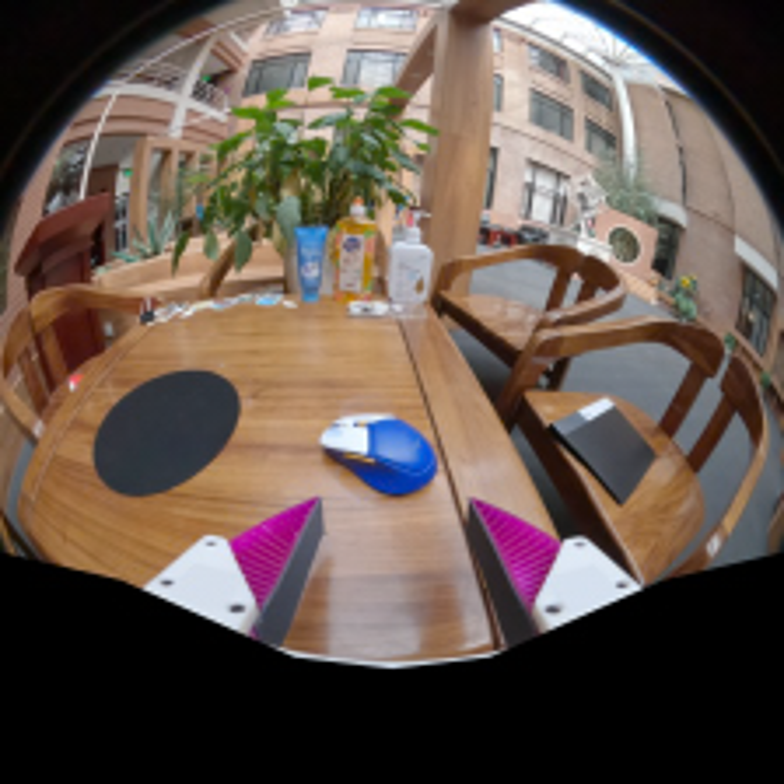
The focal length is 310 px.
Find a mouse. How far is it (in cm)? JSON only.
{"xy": [390, 456], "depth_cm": 24.2}
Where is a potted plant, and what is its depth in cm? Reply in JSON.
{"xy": [274, 180], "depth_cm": 76.3}
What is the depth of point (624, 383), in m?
1.716
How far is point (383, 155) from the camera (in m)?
0.953
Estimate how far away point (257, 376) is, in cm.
37.2
